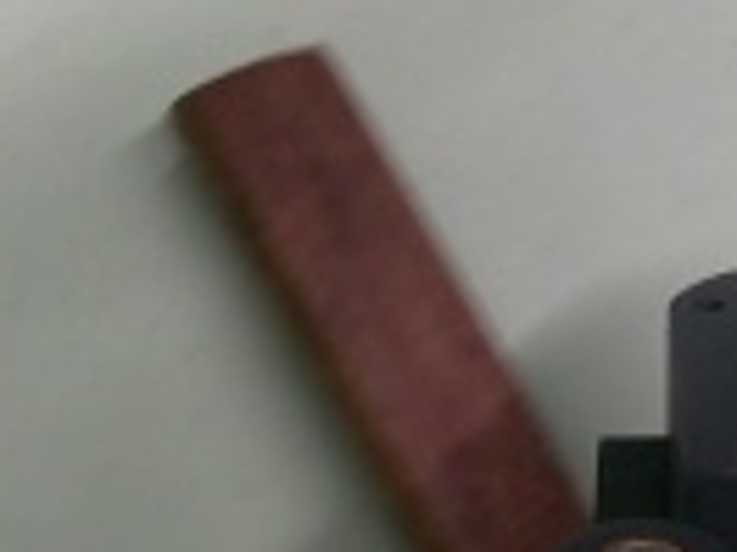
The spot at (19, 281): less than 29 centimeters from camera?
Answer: yes
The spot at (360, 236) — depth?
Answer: roughly 12.2 centimeters
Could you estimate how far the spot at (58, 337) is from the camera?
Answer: roughly 11.8 centimeters
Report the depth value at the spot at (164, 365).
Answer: roughly 11.7 centimeters
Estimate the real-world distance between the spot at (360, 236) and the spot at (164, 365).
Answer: roughly 2.1 centimeters
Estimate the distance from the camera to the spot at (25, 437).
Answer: roughly 11.4 centimeters
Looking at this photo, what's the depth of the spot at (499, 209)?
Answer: roughly 12.7 centimeters
